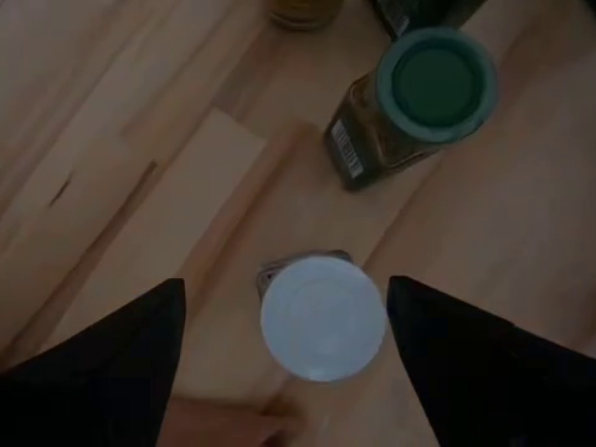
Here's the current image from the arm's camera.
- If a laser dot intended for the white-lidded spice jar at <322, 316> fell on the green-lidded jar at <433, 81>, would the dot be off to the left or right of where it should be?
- right
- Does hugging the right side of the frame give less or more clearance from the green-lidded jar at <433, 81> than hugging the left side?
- less
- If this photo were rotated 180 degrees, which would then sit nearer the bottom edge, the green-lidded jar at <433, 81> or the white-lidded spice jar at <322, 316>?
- the green-lidded jar
